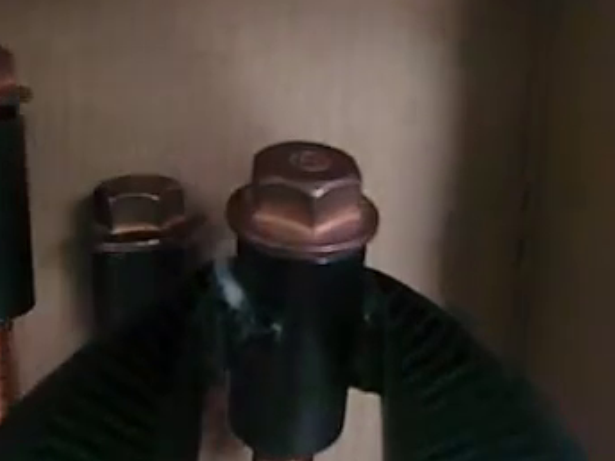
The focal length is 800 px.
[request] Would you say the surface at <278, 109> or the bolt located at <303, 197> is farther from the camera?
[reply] the surface at <278, 109>
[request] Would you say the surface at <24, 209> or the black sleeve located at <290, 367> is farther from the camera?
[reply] the surface at <24, 209>
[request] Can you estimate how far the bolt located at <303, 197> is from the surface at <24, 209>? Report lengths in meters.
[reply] 0.058 meters
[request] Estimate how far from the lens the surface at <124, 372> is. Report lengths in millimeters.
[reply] 107 millimeters
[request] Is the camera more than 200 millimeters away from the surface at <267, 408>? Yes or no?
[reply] no
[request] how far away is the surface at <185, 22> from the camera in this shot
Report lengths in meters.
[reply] 0.151 meters
